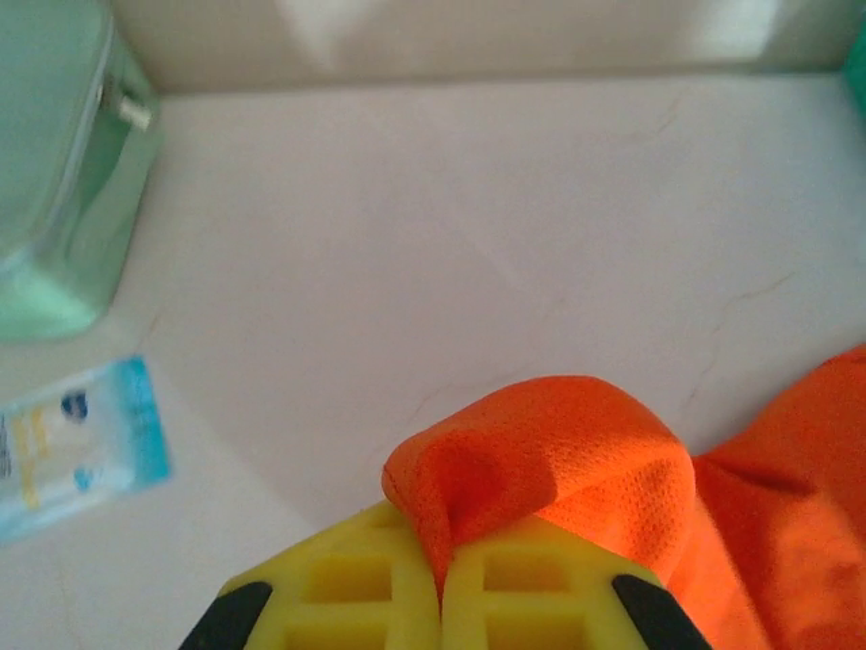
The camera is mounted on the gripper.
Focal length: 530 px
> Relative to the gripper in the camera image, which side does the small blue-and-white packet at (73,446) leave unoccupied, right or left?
right
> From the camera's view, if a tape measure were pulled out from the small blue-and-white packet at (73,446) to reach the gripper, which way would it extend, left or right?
right
